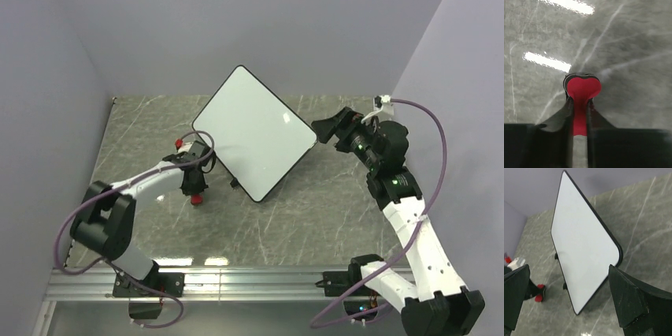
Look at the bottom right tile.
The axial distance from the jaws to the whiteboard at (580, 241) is 7.3 in.
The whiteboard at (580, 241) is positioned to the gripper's right.
